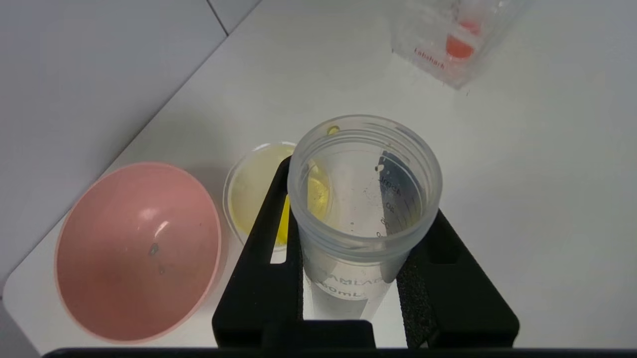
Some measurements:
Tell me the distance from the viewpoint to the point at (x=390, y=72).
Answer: Approx. 36.0 cm
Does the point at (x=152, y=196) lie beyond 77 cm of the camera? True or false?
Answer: False
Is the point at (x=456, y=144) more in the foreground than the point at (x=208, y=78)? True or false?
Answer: True
